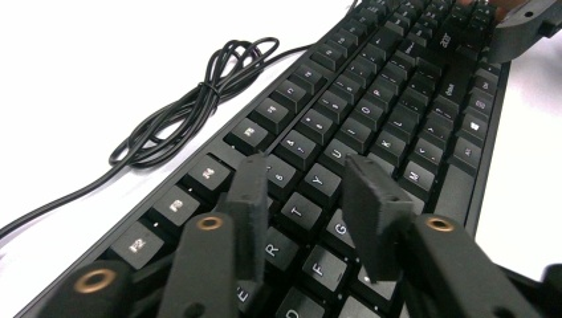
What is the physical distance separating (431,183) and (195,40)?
0.182 metres

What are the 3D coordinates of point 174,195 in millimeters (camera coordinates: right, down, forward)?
(-43, 15, 115)

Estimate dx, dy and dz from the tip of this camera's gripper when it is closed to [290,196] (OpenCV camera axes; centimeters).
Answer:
(-0.5, 0.9, 1.5)

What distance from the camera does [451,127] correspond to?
0.549ft

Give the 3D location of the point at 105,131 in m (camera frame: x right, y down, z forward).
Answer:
(-0.094, -0.015, 0.153)

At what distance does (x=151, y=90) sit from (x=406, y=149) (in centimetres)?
15.2

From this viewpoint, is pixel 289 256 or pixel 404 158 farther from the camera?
pixel 404 158

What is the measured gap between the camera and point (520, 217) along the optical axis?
162mm

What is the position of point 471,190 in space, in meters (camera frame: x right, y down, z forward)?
(0.097, 0.016, 0.145)

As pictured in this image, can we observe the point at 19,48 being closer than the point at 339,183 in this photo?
No

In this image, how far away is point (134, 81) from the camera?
17.7cm

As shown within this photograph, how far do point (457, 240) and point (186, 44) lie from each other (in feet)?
0.673

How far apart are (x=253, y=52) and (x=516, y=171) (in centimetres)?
19.0

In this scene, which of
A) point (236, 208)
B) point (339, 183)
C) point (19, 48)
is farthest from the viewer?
point (19, 48)

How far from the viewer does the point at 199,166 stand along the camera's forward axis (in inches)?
4.89

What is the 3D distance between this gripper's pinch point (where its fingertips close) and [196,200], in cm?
4.4

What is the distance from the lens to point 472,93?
7.51 inches

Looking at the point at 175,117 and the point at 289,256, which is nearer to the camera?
the point at 289,256

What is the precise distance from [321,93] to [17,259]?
0.159 m

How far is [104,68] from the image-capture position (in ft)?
0.589

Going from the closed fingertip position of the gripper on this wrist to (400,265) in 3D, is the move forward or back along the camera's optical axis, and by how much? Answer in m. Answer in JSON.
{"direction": "back", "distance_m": 0.041}

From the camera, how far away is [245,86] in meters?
0.185

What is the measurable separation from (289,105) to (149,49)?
11.3 cm

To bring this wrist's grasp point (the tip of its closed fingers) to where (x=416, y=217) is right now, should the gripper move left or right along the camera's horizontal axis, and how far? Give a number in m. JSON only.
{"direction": "right", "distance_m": 0.023}

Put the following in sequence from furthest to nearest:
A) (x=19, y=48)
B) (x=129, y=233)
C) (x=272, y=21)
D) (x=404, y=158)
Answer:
(x=272, y=21), (x=19, y=48), (x=404, y=158), (x=129, y=233)

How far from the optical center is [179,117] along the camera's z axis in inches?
6.36

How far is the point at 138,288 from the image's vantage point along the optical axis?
59 millimetres
